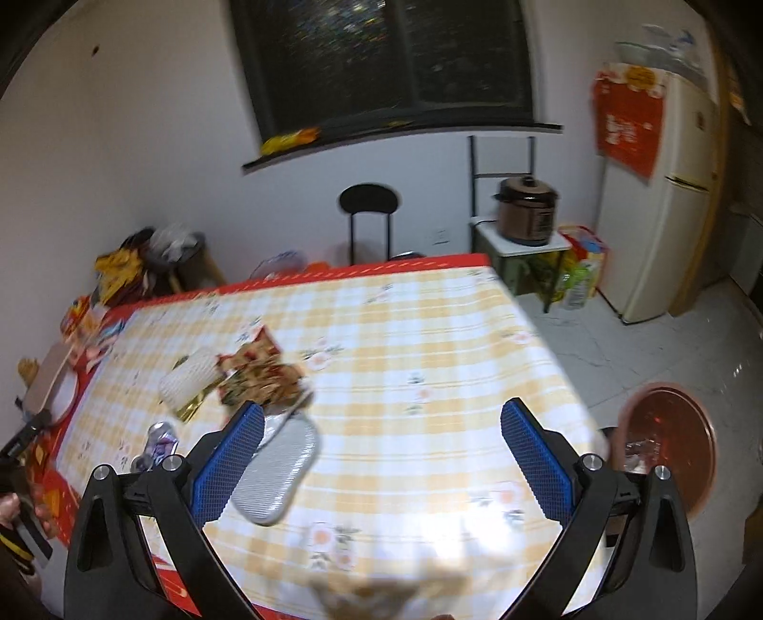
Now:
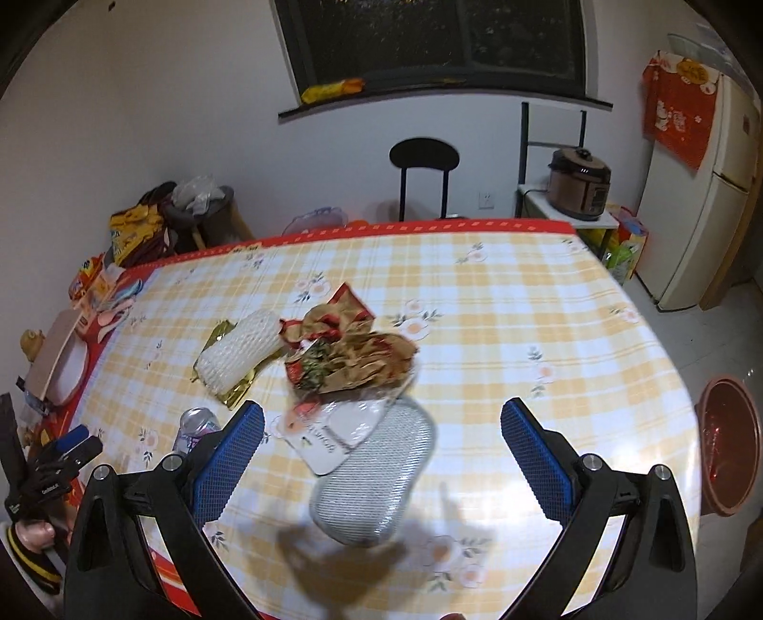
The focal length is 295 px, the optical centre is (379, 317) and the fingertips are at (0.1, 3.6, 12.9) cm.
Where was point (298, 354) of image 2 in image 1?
[225, 380]
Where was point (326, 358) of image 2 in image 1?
[241, 382]
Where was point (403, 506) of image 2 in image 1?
[288, 497]
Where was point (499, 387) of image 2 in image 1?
[380, 406]
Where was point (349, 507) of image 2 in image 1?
[250, 495]
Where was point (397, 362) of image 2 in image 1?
[287, 385]
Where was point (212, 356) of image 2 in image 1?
[167, 382]
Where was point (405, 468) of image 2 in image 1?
[291, 467]
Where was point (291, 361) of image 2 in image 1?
[221, 385]
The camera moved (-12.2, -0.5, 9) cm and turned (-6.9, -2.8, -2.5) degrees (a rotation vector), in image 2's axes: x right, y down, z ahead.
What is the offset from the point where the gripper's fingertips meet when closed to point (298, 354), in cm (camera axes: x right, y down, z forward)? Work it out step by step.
Same point in image 1: (225, 380)
Lens distortion: too large to triangulate
Depth by eye: about 32.3 cm
Right of the camera: about -9.2 cm
Down from the camera: about 4.2 cm
From the fingertips = (right, down, depth) - fingertips = (-9.2, 4.2, 32.3) - (0.1, 3.6, 12.9) = (-9.3, 0.6, 19.4) cm
Between the fingers? no
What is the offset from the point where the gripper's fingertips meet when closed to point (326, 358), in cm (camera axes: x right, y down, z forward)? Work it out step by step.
Same point in image 1: (241, 382)
Lens distortion: too large to triangulate
Depth by eye: about 29.9 cm
Right of the camera = (x - centre x) * depth / focal length = (326 - 379) * 29.9 / 295 = -5.4 cm
Down from the camera = (y - centre y) * depth / focal length = (358 - 317) * 29.9 / 295 = 4.2 cm
From the fingertips = (right, down, depth) - fingertips = (-5.4, 4.2, 29.9) - (0.1, 3.6, 12.9) = (-5.5, 0.6, 17.0) cm
Between the fingers? no
